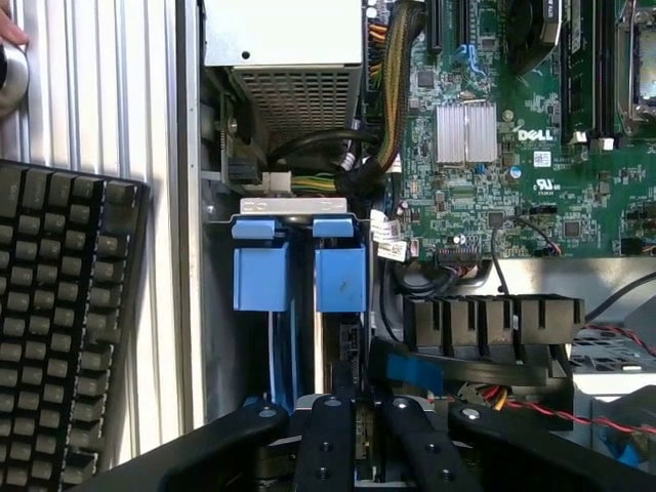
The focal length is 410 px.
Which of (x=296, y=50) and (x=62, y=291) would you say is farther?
(x=62, y=291)

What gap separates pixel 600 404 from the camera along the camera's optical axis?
0.720ft

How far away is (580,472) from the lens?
77mm

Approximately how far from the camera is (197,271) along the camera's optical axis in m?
0.156

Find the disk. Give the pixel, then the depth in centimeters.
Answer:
(341, 308), 16.9 centimeters

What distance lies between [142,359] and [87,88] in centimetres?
22.9

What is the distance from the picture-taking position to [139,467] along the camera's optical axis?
0.256ft

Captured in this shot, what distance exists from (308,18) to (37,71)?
0.963 ft

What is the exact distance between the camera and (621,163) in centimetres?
30.4

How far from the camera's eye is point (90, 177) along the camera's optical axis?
0.299m

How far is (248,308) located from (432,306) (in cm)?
11.4

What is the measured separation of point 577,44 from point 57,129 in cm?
40.7

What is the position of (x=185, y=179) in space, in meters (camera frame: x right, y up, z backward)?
(-0.055, 0.027, -0.156)

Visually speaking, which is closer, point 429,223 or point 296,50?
point 296,50

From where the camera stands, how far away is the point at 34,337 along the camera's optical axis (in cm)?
30.1

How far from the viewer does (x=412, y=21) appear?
8.87 inches

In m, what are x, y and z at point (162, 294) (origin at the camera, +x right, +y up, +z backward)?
(-0.137, -0.037, -0.333)

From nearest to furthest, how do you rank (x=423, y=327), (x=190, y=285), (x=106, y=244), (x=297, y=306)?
1. (x=190, y=285)
2. (x=297, y=306)
3. (x=423, y=327)
4. (x=106, y=244)
